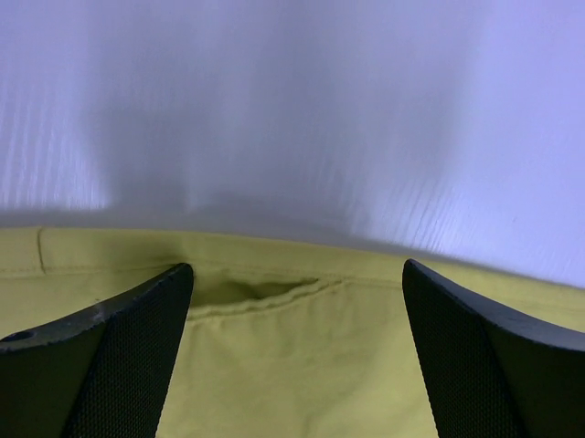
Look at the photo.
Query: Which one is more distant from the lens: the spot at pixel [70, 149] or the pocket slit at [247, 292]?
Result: The pocket slit at [247, 292]
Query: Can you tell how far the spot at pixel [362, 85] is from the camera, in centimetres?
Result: 13.9cm
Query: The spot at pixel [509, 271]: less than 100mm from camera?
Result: Nope
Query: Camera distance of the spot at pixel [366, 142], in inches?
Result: 5.8in
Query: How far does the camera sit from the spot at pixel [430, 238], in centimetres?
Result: 17.2cm
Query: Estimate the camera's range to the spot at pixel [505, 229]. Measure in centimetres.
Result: 18.2cm
